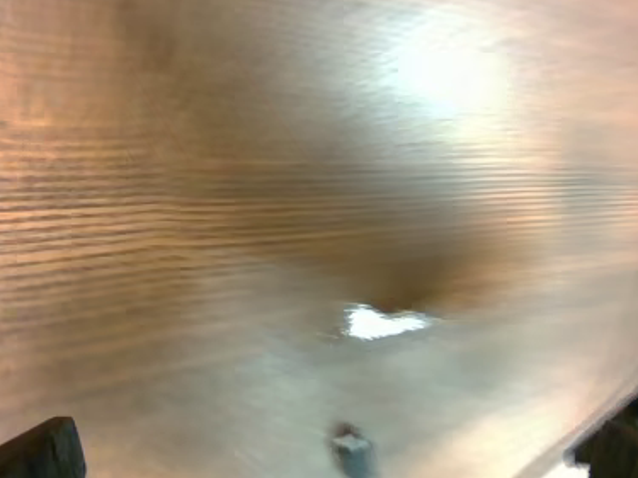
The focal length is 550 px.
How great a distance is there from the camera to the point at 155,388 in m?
0.16

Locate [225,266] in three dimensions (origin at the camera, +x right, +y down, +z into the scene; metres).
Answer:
(-0.026, 0.008, 0.155)

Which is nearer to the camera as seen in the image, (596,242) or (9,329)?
(9,329)

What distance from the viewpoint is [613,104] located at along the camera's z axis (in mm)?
228

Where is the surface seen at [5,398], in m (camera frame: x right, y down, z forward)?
(-0.076, 0.039, 0.136)

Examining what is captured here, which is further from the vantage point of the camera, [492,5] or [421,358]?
[421,358]

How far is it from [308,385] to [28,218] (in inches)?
4.31

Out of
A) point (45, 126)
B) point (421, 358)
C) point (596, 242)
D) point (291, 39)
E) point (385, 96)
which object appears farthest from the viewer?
point (596, 242)

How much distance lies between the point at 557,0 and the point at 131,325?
6.69 inches

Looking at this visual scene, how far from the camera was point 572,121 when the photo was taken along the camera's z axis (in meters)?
0.22

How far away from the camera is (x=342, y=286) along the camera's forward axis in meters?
0.18

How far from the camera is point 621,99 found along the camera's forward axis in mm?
230

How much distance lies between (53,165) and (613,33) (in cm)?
20.2

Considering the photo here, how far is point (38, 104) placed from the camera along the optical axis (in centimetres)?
11.5

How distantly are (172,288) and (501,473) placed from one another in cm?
26.7

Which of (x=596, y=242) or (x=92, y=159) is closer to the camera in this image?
(x=92, y=159)

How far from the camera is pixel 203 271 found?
0.15m

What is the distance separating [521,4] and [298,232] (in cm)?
10.3

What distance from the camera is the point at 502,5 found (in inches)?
6.75

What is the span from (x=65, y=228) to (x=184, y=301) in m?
0.04

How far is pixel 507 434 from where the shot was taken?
309mm

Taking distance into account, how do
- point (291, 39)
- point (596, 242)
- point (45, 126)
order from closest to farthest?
point (45, 126), point (291, 39), point (596, 242)

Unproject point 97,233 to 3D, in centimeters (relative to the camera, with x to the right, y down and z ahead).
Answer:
(-5.2, -0.1, 13.2)
